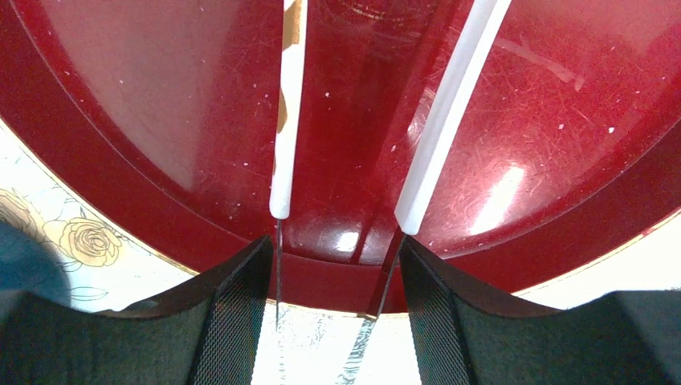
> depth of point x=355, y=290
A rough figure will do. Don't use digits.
sixteen centimetres
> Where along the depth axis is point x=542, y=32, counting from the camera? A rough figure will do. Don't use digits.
thirteen centimetres
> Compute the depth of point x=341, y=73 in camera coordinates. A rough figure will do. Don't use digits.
thirteen centimetres
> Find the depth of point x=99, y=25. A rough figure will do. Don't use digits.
thirteen centimetres
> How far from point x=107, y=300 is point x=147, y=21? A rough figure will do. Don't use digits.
fourteen centimetres
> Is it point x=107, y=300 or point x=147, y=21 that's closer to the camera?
point x=147, y=21
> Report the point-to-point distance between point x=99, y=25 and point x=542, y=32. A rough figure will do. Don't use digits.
seventeen centimetres
